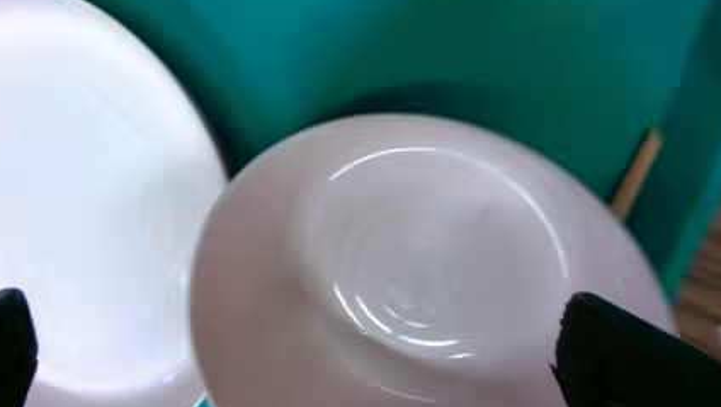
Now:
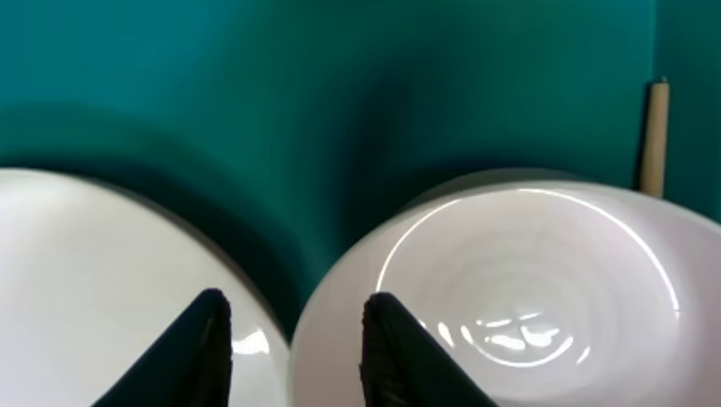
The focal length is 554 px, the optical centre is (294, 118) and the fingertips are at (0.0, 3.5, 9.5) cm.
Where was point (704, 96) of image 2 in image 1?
[699, 149]
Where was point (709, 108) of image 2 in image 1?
[700, 161]
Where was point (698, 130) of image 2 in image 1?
[680, 178]
